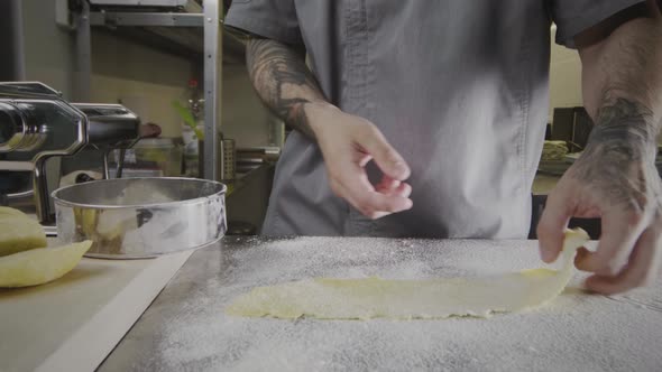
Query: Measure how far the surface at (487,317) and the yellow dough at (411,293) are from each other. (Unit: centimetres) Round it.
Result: 9 cm
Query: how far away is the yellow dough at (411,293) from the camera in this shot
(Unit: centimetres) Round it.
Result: 75 cm
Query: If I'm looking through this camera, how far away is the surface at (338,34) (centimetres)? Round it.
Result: 108 cm
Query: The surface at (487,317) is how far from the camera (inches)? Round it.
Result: 28 in
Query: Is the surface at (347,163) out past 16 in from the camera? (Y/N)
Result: Y
